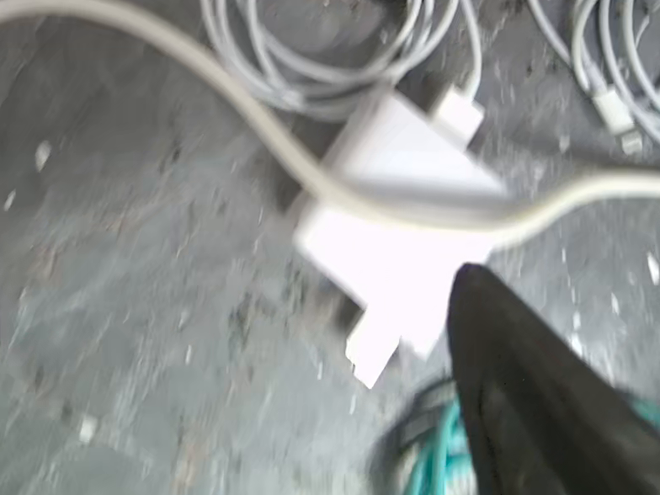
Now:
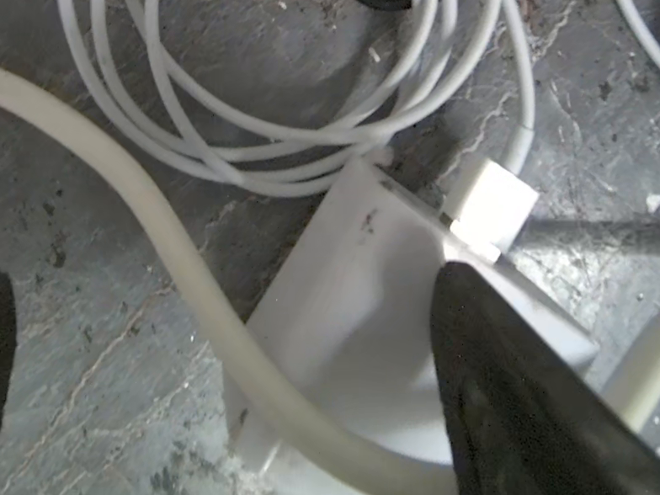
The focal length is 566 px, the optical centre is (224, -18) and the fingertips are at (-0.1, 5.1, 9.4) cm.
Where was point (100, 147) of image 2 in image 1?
[216, 71]
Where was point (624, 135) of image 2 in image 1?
[542, 100]
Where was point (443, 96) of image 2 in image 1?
[427, 49]
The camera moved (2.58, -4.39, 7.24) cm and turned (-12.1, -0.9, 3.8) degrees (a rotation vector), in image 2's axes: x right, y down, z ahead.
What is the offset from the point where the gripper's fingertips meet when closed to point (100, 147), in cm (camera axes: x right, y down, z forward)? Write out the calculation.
Same point in image 1: (216, 71)
Lens distortion: small
Corrected for the turn = (216, 71) rotated by (12.1, 0.9, -3.8) degrees = (227, -49)
Disparity in y = -49 - 147 = -196 px
Pixels from centre = -49 - (-18) = -31 px
Depth = (focal length * move down - pixels from centre * move ahead) / disparity = (566 * (-4.39) - (-31) * 7.24) / (-196) = (-2484.74 - (-224.44)) / (-196) = -2260.3 / (-196) = 11.5 cm
Right of the camera ≈ -2.5 cm
Down from the camera ≈ 3.1 cm
Offset = (right, down, depth) - fingertips = (-2.5, 3.1, 11.5) - (-0.1, 5.1, 9.4) = (-2.4, -2.0, 2.1) cm
Between the fingers? no
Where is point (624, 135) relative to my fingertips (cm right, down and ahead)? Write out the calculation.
Same point in image 1: (542, 100)
Lens distortion: small
Corrected for the turn = (542, 100) rotated by (12.1, 0.9, -3.8) degrees = (551, -42)
Disparity in y = -42 - 135 = -177 px
Pixels from centre = -42 - (-18) = -24 px
Depth = (focal length * move down - pixels from centre * move ahead) / disparity = (566 * (-4.39) - (-24) * 7.24) / (-177) = (-2484.74 - (-173.76)) / (-177) = -2310.98 / (-177) = 13.1 cm
Right of the camera ≈ 9.3 cm
Down from the camera ≈ 3.3 cm
Offset = (right, down, depth) - fingertips = (9.3, 3.3, 13.1) - (-0.1, 5.1, 9.4) = (9.4, -1.8, 3.7) cm
Between the fingers? no
